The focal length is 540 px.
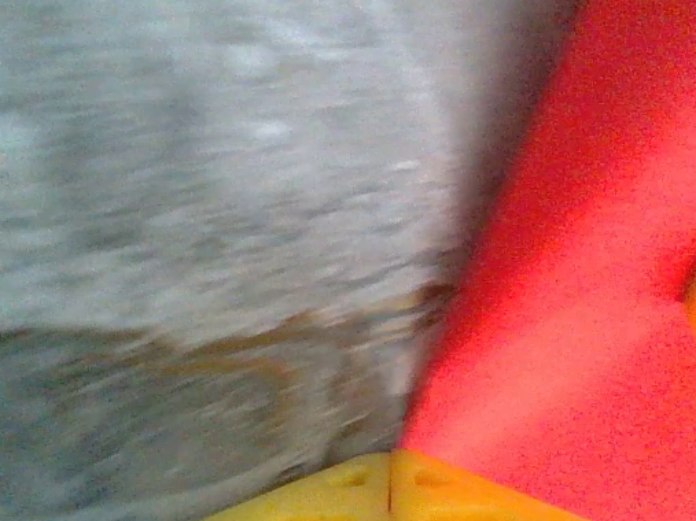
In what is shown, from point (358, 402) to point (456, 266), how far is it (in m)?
0.03

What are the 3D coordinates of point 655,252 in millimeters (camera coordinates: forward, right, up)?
(103, 61, 2)

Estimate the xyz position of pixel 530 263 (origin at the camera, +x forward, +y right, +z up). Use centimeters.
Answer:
(8.4, 2.9, -0.1)

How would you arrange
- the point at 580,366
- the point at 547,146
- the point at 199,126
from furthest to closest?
the point at 580,366
the point at 547,146
the point at 199,126

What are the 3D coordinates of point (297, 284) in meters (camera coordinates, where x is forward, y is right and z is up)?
(0.065, -0.006, -0.003)

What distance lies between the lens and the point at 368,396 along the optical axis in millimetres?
81

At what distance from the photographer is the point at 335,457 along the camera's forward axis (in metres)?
0.08

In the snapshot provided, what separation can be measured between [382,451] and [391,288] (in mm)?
32

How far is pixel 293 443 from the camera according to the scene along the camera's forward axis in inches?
3.04

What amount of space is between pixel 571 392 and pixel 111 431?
0.09m

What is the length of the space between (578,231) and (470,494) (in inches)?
1.77

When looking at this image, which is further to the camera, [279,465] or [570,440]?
[570,440]

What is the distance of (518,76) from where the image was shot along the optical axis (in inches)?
2.62

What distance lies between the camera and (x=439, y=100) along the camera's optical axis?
2.46 inches

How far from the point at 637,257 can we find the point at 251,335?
77 mm

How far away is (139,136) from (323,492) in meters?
0.05

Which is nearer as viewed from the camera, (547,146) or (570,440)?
(547,146)

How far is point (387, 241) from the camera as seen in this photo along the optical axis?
6.8 cm

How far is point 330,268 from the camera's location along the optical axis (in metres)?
0.07

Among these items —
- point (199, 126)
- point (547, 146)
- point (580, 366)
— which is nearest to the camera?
point (199, 126)

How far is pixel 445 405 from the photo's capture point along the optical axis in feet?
0.30

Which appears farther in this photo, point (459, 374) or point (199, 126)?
point (459, 374)

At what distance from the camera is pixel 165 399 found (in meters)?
0.06
